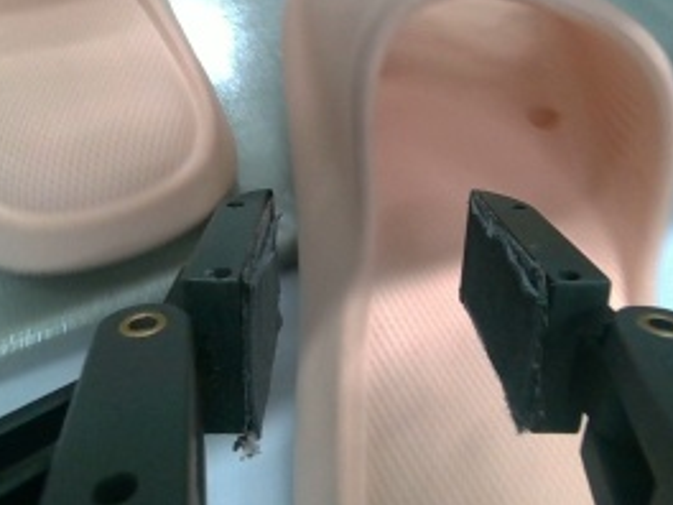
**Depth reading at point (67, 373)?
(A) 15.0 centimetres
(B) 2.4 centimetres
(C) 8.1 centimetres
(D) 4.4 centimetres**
A

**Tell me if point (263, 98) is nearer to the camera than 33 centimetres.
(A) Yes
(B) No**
A

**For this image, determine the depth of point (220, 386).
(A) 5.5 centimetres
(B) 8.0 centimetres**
B

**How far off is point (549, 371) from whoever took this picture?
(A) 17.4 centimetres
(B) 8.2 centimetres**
B

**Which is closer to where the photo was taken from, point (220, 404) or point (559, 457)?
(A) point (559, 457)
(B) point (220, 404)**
B

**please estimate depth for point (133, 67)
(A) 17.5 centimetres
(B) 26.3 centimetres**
A

